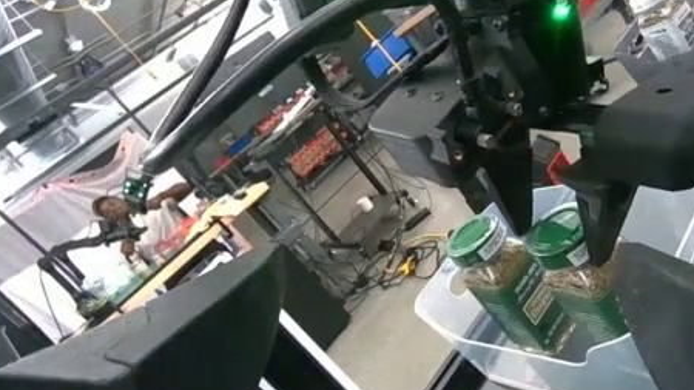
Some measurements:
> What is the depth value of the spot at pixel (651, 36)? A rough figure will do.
About 52 cm.
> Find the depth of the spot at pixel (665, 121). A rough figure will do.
About 17 cm.
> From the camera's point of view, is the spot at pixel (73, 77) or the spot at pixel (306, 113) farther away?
The spot at pixel (73, 77).
